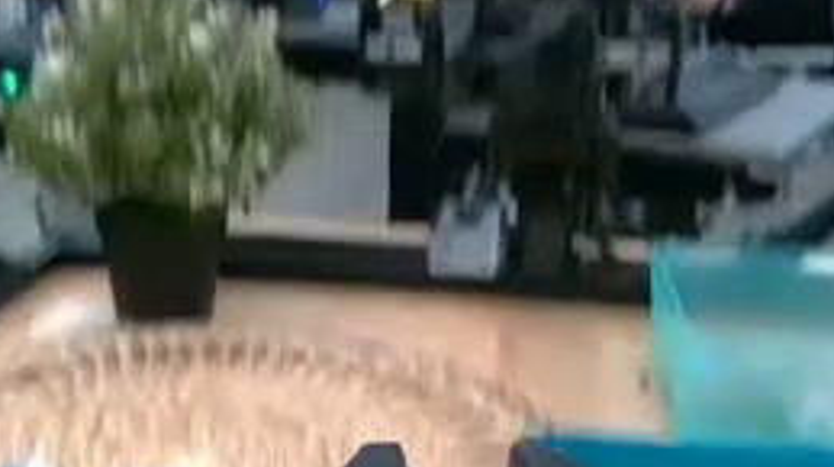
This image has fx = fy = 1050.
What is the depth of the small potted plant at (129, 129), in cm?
61.2
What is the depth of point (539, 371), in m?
0.634
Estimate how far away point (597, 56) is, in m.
0.561
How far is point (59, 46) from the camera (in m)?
0.613
